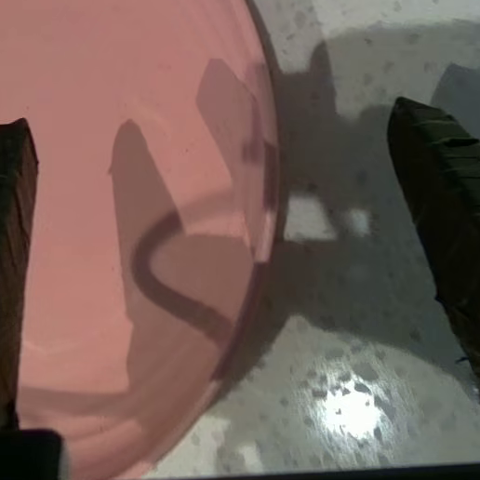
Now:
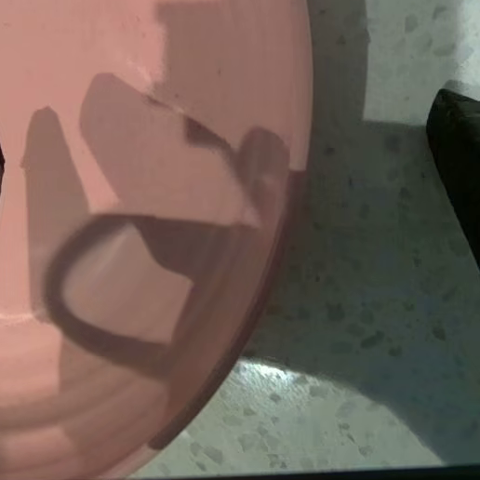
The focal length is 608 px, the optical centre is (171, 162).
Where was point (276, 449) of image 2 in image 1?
[312, 407]
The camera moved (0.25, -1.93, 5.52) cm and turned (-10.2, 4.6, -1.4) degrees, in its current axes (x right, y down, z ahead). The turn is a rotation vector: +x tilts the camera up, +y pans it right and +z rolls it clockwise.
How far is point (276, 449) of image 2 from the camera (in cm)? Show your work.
In image 1: (312, 407)
Lens distortion: small
Without the rotation = (312, 407) rotated by (10.2, -4.6, 1.4) degrees = (251, 288)
Disparity in y = 288 − 449 = -161 px
Pixels from centre = 288 − 162 = 126 px
Depth = (focal length × move down − pixels from centre × move ahead) ÷ disparity = (608 × (-1.93) − 126 × 5.52) ÷ (-161) = (-1173.44 − 695.52) ÷ (-161) = -1868.96 ÷ (-161) = 11.6 cm
